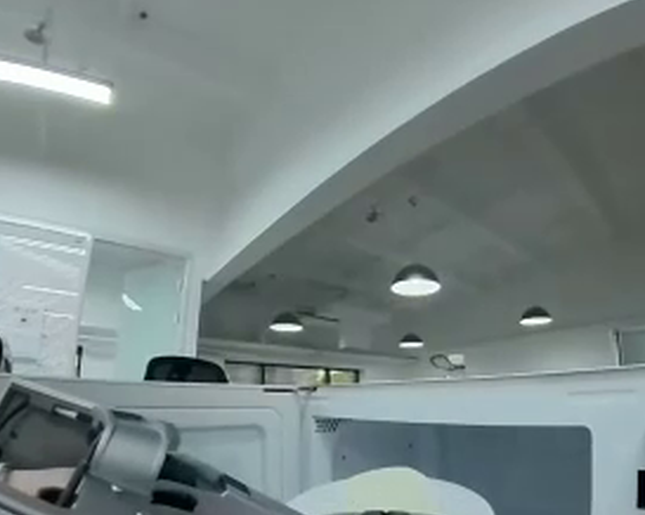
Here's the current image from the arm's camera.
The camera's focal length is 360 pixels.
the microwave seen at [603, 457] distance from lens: 0.13 m
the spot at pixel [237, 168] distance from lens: 3.42 m
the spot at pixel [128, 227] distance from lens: 3.28 m
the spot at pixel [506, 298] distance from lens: 4.98 m
